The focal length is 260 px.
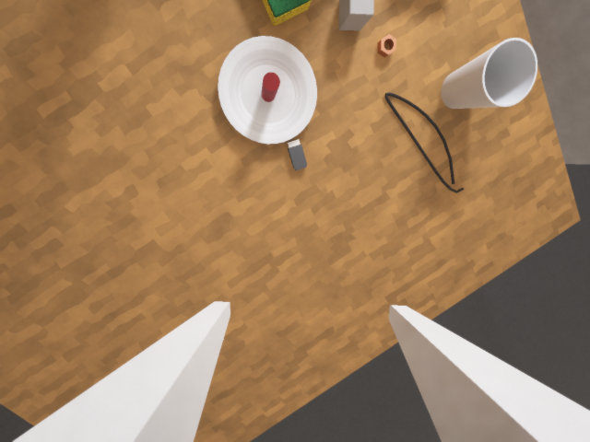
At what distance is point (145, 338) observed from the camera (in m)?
0.491

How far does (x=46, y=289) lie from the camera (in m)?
0.440

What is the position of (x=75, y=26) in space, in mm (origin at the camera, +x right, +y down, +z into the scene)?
(-307, -272, 359)

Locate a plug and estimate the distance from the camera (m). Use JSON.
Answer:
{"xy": [297, 155], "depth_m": 0.438}

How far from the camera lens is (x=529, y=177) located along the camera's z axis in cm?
53.4

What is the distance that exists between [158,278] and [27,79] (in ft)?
1.140

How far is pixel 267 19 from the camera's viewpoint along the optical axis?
392mm

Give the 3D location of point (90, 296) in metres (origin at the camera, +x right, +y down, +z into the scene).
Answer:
(-0.361, 0.133, 0.455)

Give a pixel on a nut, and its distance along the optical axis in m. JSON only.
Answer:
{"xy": [391, 43], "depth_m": 0.421}

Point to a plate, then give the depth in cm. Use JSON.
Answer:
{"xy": [247, 89], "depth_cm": 40.8}

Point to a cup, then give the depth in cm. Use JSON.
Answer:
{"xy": [501, 77], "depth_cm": 41.7}

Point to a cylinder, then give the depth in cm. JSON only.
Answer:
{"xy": [270, 87], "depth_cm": 34.4}

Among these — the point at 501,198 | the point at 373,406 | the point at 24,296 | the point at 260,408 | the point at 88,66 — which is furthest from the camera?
the point at 373,406

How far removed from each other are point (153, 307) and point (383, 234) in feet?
1.516

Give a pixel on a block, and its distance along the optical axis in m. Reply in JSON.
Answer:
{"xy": [355, 14], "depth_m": 0.365}

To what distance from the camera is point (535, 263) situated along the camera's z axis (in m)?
1.675

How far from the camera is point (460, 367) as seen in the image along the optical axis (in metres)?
0.069

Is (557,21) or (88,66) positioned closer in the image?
(88,66)

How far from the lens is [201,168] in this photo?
43.1 centimetres

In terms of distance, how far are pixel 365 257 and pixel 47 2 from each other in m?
0.629

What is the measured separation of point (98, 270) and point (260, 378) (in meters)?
0.385

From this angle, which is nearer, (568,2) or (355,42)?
(355,42)

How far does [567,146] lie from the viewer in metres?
0.742
